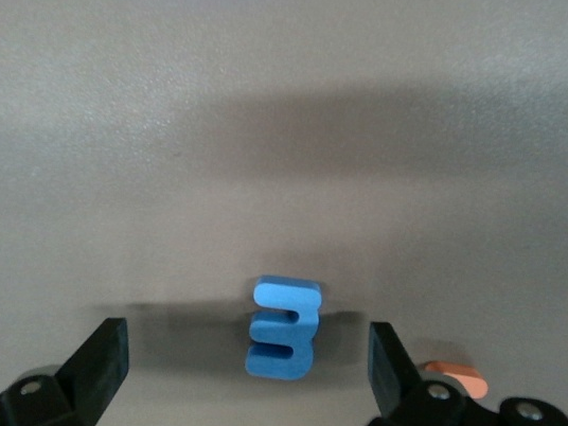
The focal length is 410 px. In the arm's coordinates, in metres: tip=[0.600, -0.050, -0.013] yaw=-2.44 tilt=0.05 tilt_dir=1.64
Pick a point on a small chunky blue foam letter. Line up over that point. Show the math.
Small chunky blue foam letter: pixel (282, 351)
Where the gripper would land: (248, 341)
Error right in the picture ≈ 0.013 m
Error up in the picture ≈ 0.000 m
Picture right, in the arm's axes = (cos(yaw), sin(yaw)) = (cos(-2.44), sin(-2.44)) = (-0.764, -0.645)
Picture up, in the arm's axes = (-sin(yaw), cos(yaw)) = (0.645, -0.764)
Move = error right × picture right + error up × picture up = 0.013 × (-0.764, -0.645) + 0.000 × (0.645, -0.764) = (-0.010, -0.008) m
New position = tip + move = (0.600, -0.050) + (-0.010, -0.008) = (0.590, -0.058) m
Length of the move = √((-0.010)² + (-0.008)²) = 0.013 m
Lined up before moving (within 0.02 m)? 0.013 < 0.02, so yes
